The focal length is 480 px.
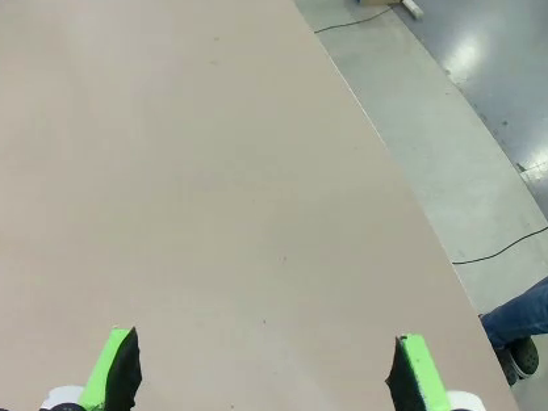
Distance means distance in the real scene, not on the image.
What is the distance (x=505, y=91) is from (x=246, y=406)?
7.106ft

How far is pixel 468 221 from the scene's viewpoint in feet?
5.555

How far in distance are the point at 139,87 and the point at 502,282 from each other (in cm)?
144.7

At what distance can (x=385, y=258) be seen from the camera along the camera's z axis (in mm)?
583

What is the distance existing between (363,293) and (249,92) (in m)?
0.349

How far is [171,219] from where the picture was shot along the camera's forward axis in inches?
22.83

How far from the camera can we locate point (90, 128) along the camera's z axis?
0.641 m

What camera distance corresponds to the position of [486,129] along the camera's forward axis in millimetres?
1956

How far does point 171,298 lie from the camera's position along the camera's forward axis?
1.729 feet

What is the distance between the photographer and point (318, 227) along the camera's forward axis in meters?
0.595

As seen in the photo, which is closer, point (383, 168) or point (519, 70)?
point (383, 168)

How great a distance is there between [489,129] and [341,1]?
103.8cm

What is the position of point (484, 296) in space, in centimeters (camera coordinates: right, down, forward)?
(75.1, 32.1, 154.0)

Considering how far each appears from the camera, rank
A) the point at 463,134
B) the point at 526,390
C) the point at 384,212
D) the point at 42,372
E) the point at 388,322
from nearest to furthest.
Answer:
the point at 42,372, the point at 388,322, the point at 384,212, the point at 526,390, the point at 463,134

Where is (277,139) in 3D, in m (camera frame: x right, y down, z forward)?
(0.006, -0.093, 0.661)

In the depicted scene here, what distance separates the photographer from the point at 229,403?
0.473m

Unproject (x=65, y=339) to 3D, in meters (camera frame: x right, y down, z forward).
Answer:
(-0.237, 0.156, 0.486)

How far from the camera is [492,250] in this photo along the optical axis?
1642 mm

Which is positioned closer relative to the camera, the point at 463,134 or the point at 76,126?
the point at 76,126

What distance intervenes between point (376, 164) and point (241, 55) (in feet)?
0.944

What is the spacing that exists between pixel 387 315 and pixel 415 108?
5.278ft

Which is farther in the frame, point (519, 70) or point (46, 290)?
point (519, 70)

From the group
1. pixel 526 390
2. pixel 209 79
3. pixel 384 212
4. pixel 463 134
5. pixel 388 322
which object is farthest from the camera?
pixel 463 134
